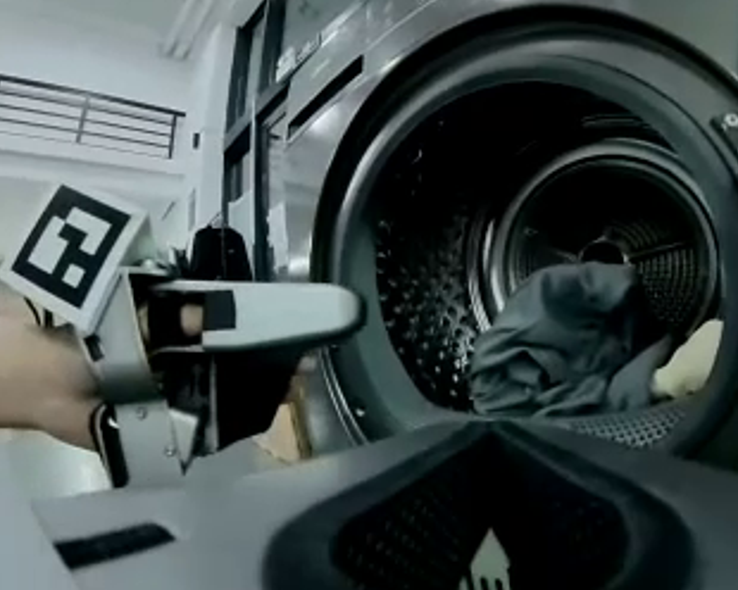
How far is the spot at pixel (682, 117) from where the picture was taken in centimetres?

15.3 centimetres

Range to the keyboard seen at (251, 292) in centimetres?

I can't tell, because I don't see any keyboard.

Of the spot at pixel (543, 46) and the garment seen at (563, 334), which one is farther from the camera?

the garment seen at (563, 334)

